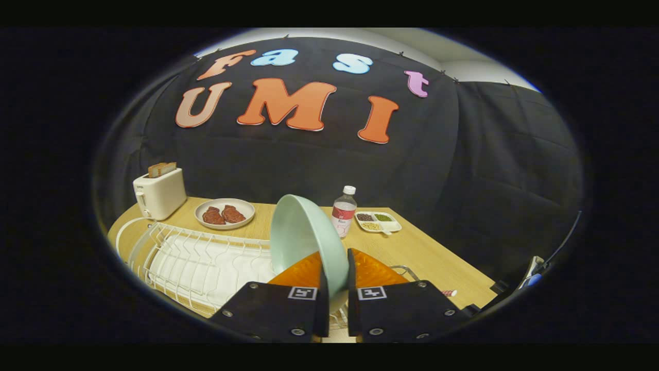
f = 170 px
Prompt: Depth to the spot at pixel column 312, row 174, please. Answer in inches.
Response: 26.5 inches.

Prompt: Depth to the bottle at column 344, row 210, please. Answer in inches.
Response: 17.2 inches.

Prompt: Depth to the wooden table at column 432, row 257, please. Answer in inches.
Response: 16.2 inches.

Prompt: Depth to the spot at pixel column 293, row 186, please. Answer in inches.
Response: 26.5 inches.

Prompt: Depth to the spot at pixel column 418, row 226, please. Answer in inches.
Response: 35.3 inches.

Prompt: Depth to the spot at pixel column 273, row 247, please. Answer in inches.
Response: 9.2 inches.

